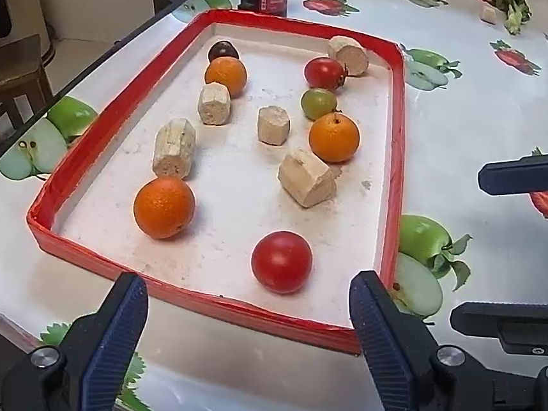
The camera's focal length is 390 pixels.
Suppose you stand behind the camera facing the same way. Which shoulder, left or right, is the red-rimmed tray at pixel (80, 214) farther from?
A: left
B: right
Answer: B
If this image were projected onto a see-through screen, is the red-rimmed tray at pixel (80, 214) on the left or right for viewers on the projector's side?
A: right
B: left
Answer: B
